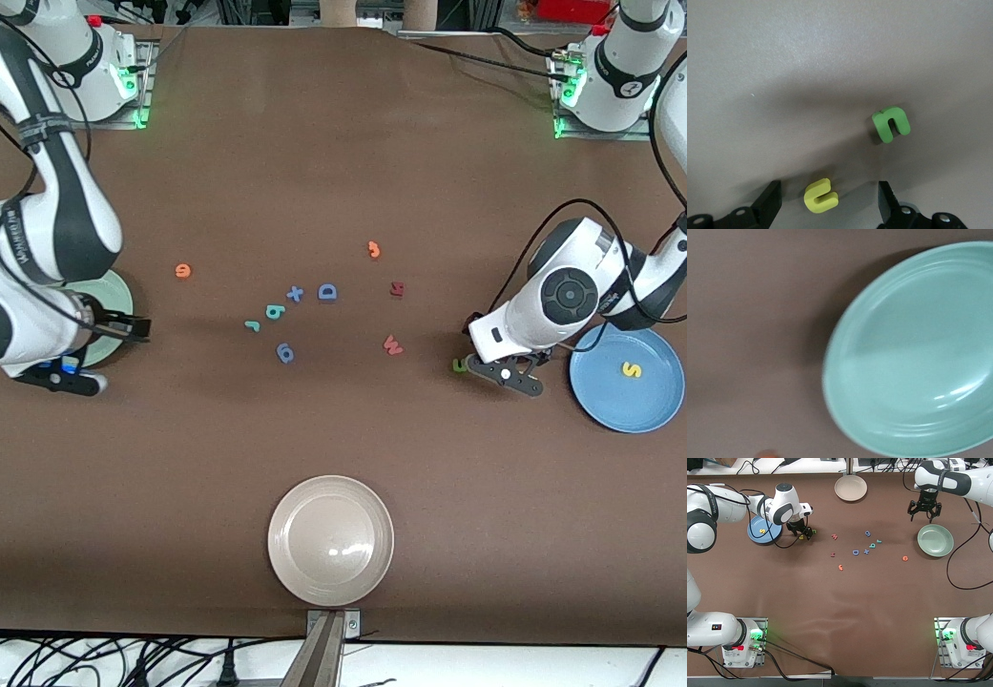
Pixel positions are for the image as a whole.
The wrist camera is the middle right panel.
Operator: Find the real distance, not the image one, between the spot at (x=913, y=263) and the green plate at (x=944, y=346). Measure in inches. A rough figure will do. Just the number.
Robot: 3
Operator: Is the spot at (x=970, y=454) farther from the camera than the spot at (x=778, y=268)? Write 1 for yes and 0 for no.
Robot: 1
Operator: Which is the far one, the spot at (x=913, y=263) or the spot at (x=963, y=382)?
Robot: spot at (x=963, y=382)
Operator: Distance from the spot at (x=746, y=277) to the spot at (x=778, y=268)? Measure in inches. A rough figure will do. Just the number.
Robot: 1
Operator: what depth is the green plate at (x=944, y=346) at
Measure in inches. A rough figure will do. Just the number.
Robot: 11
